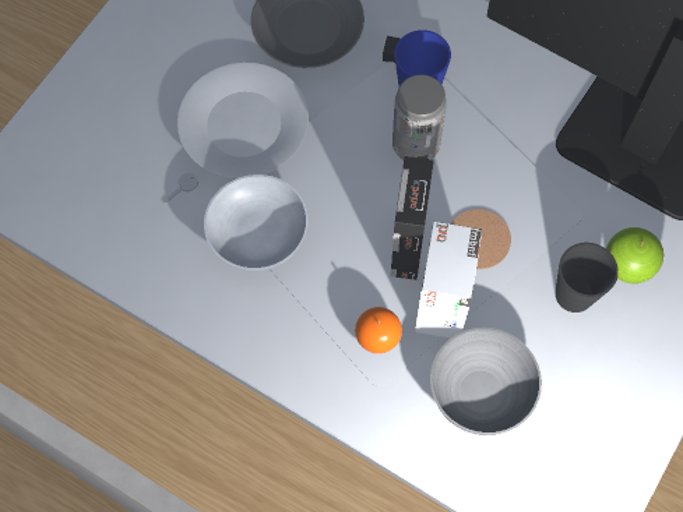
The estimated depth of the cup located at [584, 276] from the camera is 4.6 feet.
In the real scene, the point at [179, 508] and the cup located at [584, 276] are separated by 2.5 feet, point to point.
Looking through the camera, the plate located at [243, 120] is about 4.9 feet away.
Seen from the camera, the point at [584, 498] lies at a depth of 4.3 feet.
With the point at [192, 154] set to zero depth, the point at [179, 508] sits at -2.1 feet.
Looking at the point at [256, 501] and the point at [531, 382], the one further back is the point at [256, 501].
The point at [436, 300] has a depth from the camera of 4.1 feet.
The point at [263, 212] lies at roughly 4.8 feet from the camera.
